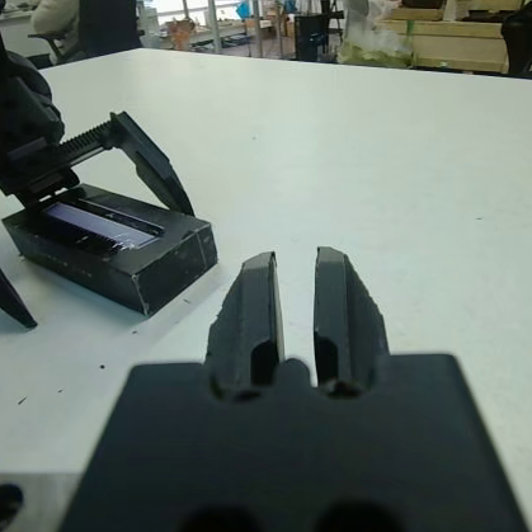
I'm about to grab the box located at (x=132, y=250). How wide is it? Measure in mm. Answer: 60 millimeters
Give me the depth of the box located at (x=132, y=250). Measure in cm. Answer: 19.0 centimeters
